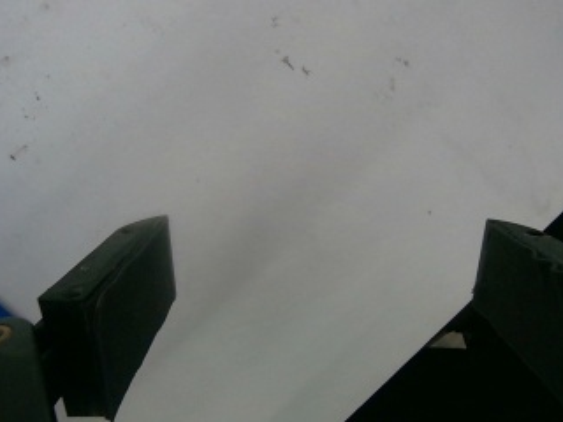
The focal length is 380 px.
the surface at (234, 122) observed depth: 191 millimeters
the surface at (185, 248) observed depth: 195 millimeters
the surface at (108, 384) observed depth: 68 millimeters
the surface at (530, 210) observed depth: 207 millimeters
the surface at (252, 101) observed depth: 191 millimeters
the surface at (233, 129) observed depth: 191 millimeters
